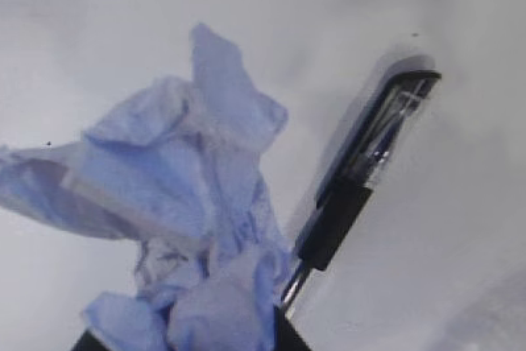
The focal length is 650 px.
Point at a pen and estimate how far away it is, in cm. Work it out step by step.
Pixel: (344, 194)
Edge pixels: (333, 176), (368, 196)
Span in pixels = sqrt((368 - 333)**2 + (196 - 176)**2) = 40 px
Real span ~ 1.2 cm
Depth = focal length * real span / span in pixels = 650 * 1.2 / 40 = 19.5 cm
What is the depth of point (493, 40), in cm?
19.4
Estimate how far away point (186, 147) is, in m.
0.100
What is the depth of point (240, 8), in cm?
18.9
